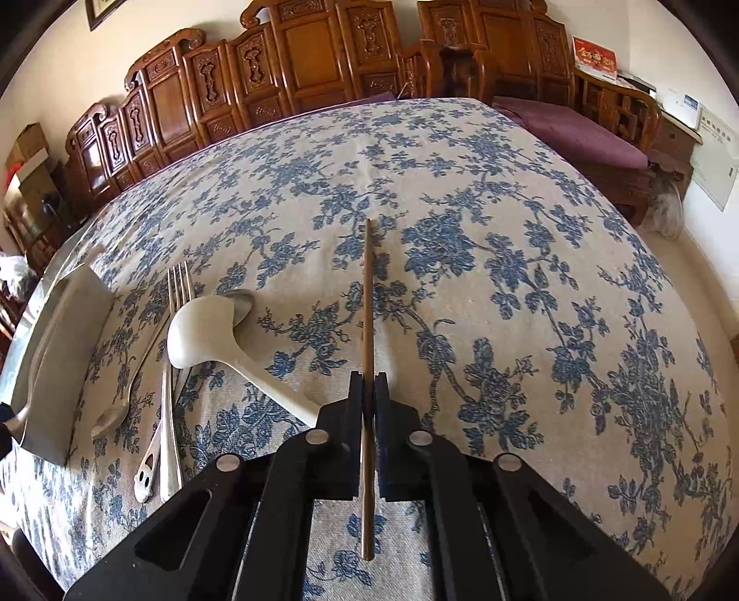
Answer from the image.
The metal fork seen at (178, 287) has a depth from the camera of 20.5 cm.
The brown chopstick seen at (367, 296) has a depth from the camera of 15.7 cm.
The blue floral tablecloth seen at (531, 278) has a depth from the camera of 15.6 cm.
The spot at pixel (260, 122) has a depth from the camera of 94.9 cm.
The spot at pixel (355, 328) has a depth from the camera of 15.5 cm.
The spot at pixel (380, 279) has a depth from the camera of 17.2 cm.
